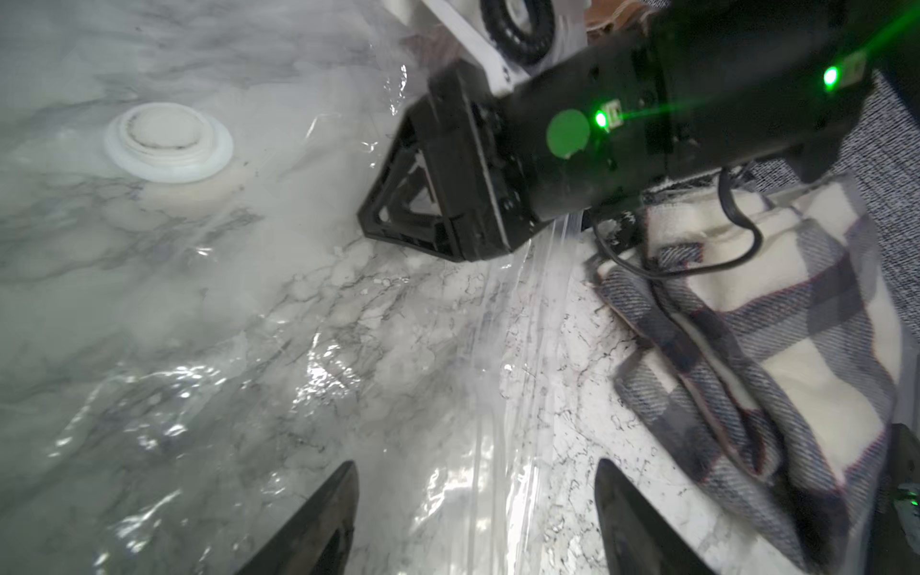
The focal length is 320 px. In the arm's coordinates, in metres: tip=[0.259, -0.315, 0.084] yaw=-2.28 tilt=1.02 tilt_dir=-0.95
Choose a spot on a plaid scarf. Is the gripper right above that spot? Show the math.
Plaid scarf: at (776, 349)
Spot straight below the gripper: (413, 477)
Offset right in the picture: about 0.237 m
Offset up in the picture: about 0.073 m
Picture right, in the arm's axes = (cos(yaw), sin(yaw)) = (cos(-2.28), sin(-2.28)) = (-0.651, -0.759)
Picture up, in the arm's axes = (-sin(yaw), cos(yaw)) = (0.759, -0.651)
Move = offset right * picture right + offset up * picture up = 0.237 * (-0.651, -0.759) + 0.073 * (0.759, -0.651) = (-0.099, -0.227) m
New position = tip + move = (0.259, -0.315) + (-0.099, -0.227) = (0.160, -0.542) m
Distance to move = sqrt((-0.099)^2 + (-0.227)^2) = 0.248 m
Lined up (within 0.02 m)? 0.248 >= 0.02, so no
